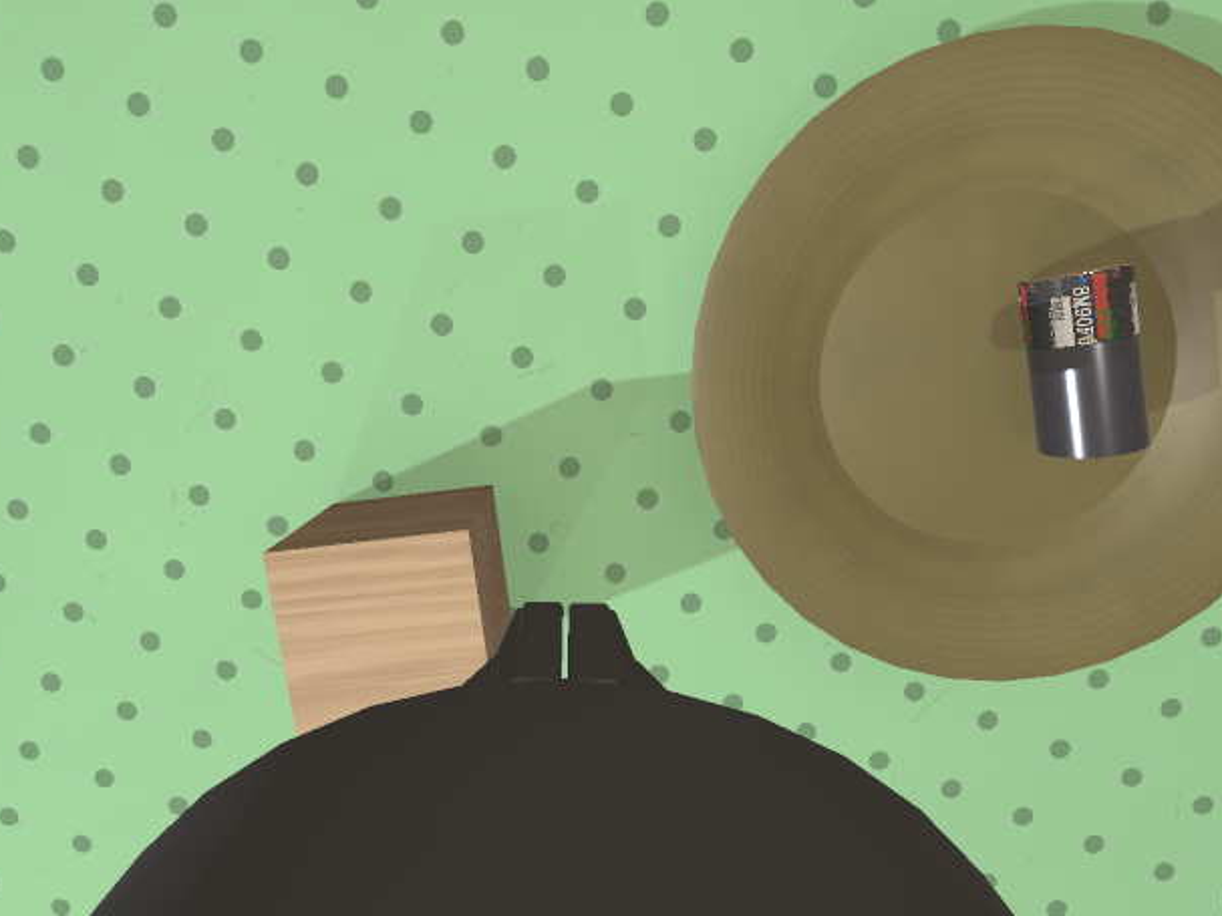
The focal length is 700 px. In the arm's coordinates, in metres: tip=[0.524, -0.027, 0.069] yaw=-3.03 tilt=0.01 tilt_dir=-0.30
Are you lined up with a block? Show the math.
Block: at (387, 600)
Spot straight below the gripper: (569, 520)
Error right in the picture ≈ -0.045 m
Error up in the picture ≈ -0.008 m
Picture right, in the arm's axes = (cos(yaw), sin(yaw)) = (cos(-3.03), sin(-3.03)) = (-0.994, -0.111)
Picture up, in the arm's axes = (-sin(yaw), cos(yaw)) = (0.111, -0.994)
Move = error right × picture right + error up × picture up = -0.045 × (-0.994, -0.111) + (-0.008) × (0.111, -0.994) = (0.044, 0.013) m
Goal = tip + move = (0.524, -0.027) + (0.044, 0.013) = (0.568, -0.014) m
Distance to move = √(0.044² + 0.013²) = 0.046 m
Lined up (within 0.02 m)? 0.046 ≥ 0.02, so no
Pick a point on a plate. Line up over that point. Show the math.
Plate: at (927, 369)
Spot straight below the gripper: (569, 520)
Error right in the picture ≈ 0.107 m
Error up in the picture ≈ 0.050 m
Picture right, in the arm's axes = (cos(yaw), sin(yaw)) = (cos(-3.03), sin(-3.03)) = (-0.994, -0.111)
Picture up, in the arm's axes = (-sin(yaw), cos(yaw)) = (0.111, -0.994)
Move = error right × picture right + error up × picture up = 0.107 × (-0.994, -0.111) + 0.050 × (0.111, -0.994) = (-0.101, -0.062) m
Goal = tip + move = (0.524, -0.027) + (-0.101, -0.062) = (0.423, -0.089) m
Distance to move = √((-0.101)² + (-0.062)²) = 0.119 m
Lined up already (within 0.02 m)? 0.119 ≥ 0.02, so no
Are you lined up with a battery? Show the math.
Battery: at (1086, 363)
Spot straight below the gripper: (569, 520)
Error right in the picture ≈ 0.137 m
Error up in the picture ≈ 0.053 m
Picture right, in the arm's axes = (cos(yaw), sin(yaw)) = (cos(-3.03), sin(-3.03)) = (-0.994, -0.111)
Picture up, in the arm's axes = (-sin(yaw), cos(yaw)) = (0.111, -0.994)
Move = error right × picture right + error up × picture up = 0.137 × (-0.994, -0.111) + 0.053 × (0.111, -0.994) = (-0.130, -0.068) m
Goal = tip + move = (0.524, -0.027) + (-0.130, -0.068) = (0.394, -0.095) m
Distance to move = √((-0.130)² + (-0.068)²) = 0.147 m
Lined up (within 0.02 m)? 0.147 ≥ 0.02, so no
